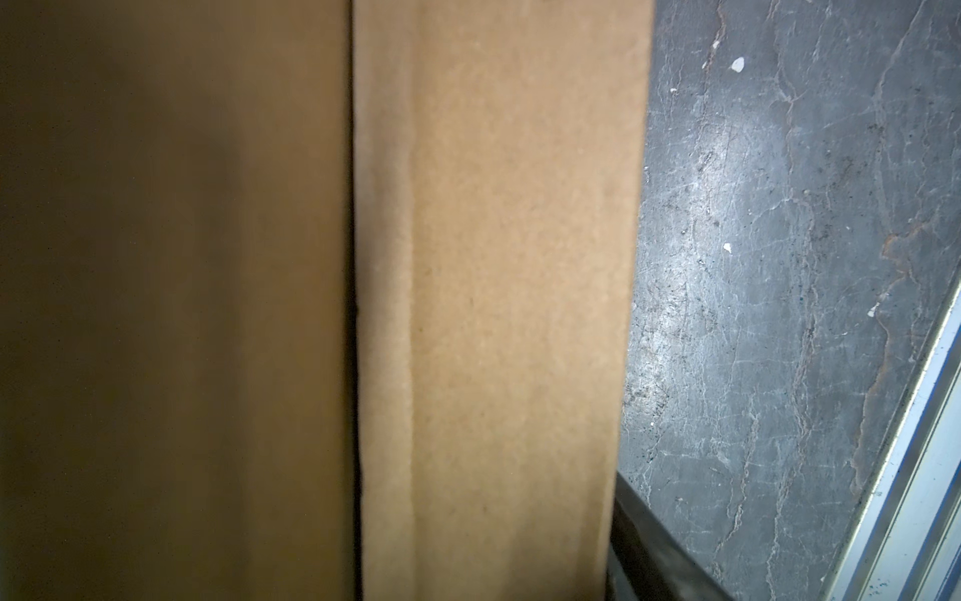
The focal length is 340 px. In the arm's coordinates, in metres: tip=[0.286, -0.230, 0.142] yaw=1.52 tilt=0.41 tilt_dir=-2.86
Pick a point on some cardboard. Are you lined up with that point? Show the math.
Cardboard: pixel (502, 92)
Going straight down, the gripper lands at: (504, 349)
Error right in the image ≈ 0.009 m
Error up in the image ≈ 0.082 m
Image right, in the arm's axes = (cos(yaw), sin(yaw)) = (cos(1.52), sin(1.52)) = (0.051, 0.999)
Image up, in the arm's axes = (-sin(yaw), cos(yaw)) = (-0.999, 0.051)
Move = error right × image right + error up × image up = 0.009 × (0.051, 0.999) + 0.082 × (-0.999, 0.051) = (-0.081, 0.013) m
New position = tip + move = (0.286, -0.230) + (-0.081, 0.013) = (0.205, -0.217) m
Length of the move = √((-0.081)² + 0.013²) = 0.082 m
Lined up (within 0.02 m)? 0.082 ≥ 0.02, so no
